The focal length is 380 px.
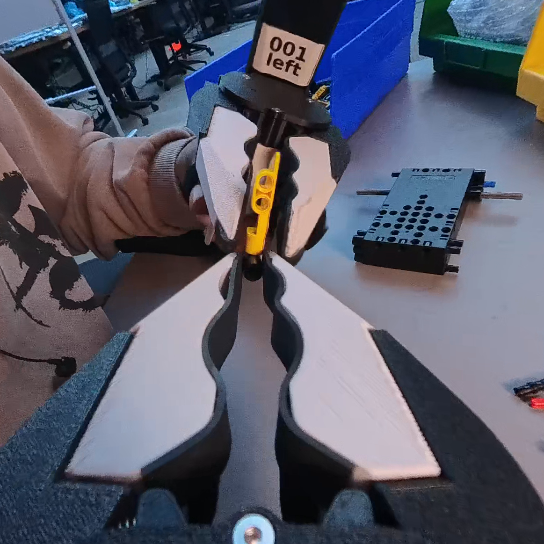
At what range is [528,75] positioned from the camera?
14.47 inches

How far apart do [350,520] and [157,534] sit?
2.8 centimetres

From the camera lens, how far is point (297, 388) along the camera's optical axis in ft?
0.256

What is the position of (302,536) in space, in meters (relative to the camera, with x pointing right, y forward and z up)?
(0.004, 0.050, -0.036)

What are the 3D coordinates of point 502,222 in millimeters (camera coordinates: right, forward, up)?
(173, 296, 36)

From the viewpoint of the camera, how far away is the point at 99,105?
146.91 inches

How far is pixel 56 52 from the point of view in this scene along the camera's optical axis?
2950mm

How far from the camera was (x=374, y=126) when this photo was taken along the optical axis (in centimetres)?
49.0

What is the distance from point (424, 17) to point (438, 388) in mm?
615

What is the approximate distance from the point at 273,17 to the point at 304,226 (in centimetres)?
13.8

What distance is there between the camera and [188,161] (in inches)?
11.51

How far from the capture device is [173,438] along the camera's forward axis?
0.066 metres

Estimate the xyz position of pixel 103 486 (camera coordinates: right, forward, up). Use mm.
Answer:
(-28, 58, -35)

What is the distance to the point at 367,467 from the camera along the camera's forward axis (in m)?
0.063

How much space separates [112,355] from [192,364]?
1.9 centimetres

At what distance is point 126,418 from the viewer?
7.0 centimetres
